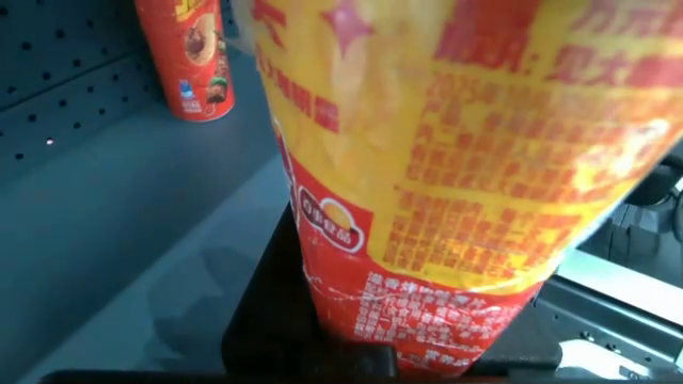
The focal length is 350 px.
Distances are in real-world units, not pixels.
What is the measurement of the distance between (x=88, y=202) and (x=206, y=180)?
0.091 metres

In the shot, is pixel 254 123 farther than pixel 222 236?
Yes

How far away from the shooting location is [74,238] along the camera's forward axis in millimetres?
256

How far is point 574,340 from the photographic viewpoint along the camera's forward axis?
1.203 feet

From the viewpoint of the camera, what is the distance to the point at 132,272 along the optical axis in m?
0.247

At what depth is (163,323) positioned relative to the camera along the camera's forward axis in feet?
0.749

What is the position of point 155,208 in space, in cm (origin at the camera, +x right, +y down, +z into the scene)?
(-15.1, 1.0, 28.2)

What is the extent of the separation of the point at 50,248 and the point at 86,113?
12.7cm

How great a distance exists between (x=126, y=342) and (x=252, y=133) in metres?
0.209

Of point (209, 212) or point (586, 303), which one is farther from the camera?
point (586, 303)

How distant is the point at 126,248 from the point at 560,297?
43.7 centimetres

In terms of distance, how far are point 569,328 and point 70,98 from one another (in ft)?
1.760

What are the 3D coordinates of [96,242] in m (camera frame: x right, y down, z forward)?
(-0.182, 0.034, 0.257)

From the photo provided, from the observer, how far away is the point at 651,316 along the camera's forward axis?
1.199 feet

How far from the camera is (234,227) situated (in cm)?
27.9

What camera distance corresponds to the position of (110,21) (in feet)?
0.954

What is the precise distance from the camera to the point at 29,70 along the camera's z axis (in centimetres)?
26.1

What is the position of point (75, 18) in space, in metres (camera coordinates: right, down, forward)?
(-0.207, -0.139, 0.269)

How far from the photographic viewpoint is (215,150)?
329 mm

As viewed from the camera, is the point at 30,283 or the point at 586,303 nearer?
the point at 30,283

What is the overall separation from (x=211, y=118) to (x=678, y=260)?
0.552m
